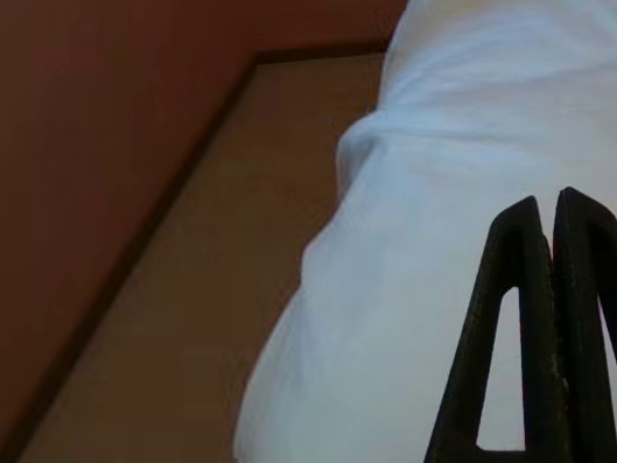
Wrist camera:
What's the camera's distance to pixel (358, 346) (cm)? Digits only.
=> 45.7
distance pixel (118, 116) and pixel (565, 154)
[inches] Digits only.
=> 57.5
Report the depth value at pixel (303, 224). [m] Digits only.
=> 1.711
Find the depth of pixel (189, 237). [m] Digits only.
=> 1.778
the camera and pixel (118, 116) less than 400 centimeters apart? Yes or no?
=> yes
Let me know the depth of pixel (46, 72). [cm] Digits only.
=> 157.0
